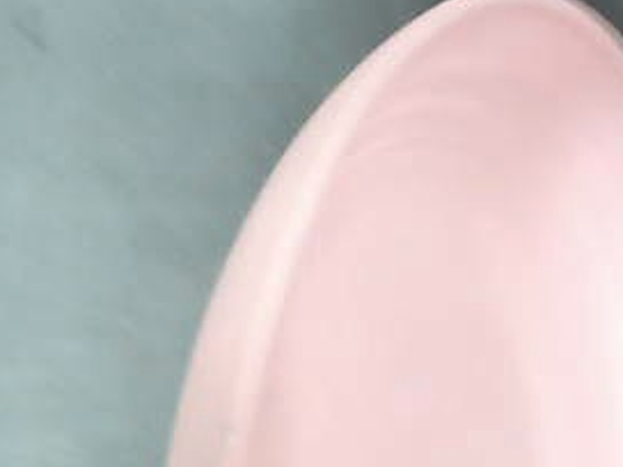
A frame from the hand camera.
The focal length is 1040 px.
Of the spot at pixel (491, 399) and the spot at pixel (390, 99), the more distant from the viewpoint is the spot at pixel (491, 399).
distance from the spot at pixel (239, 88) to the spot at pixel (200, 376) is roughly 25.5 cm
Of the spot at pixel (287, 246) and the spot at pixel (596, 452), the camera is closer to the spot at pixel (287, 246).
